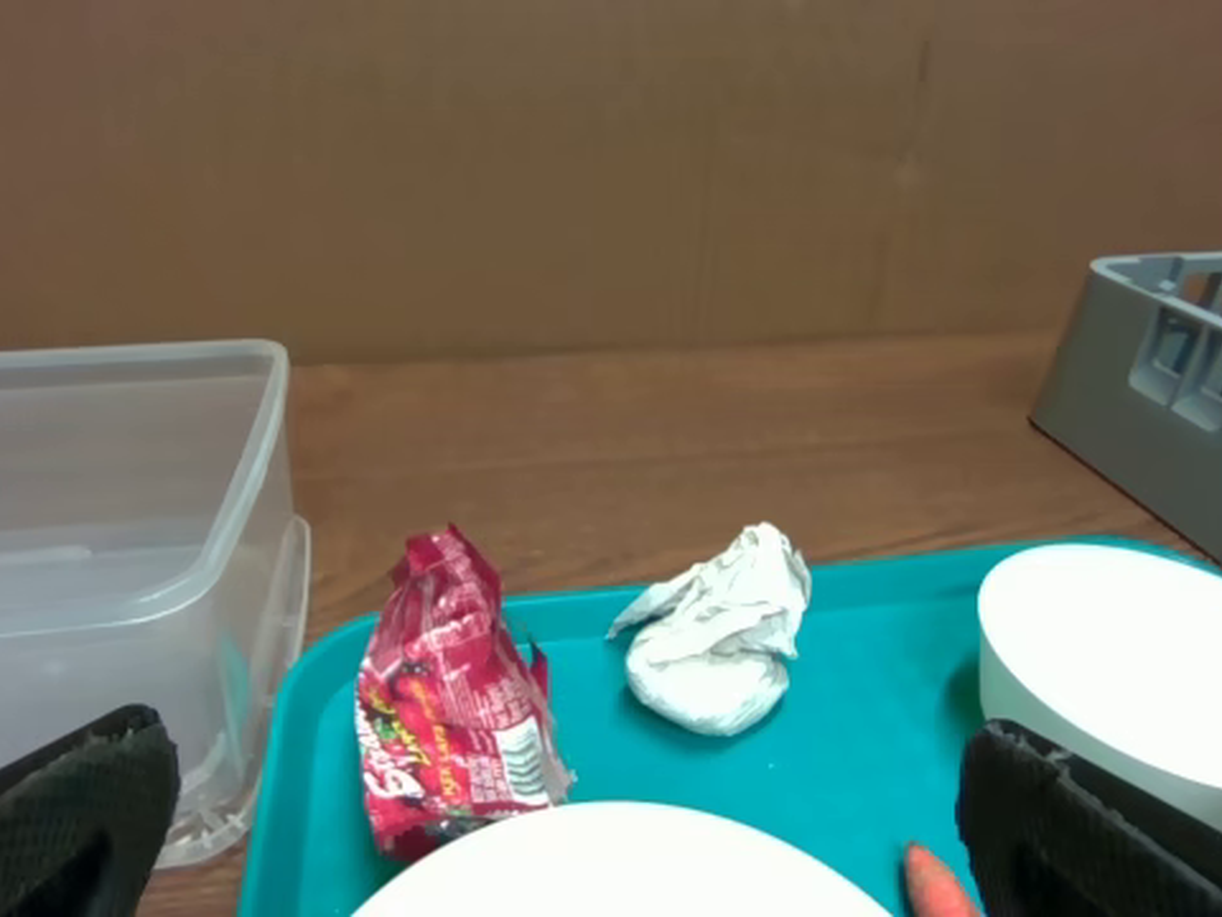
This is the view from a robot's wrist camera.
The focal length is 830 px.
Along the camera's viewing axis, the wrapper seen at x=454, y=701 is 0.29 m out.
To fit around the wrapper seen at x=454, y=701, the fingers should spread 0.07 m.
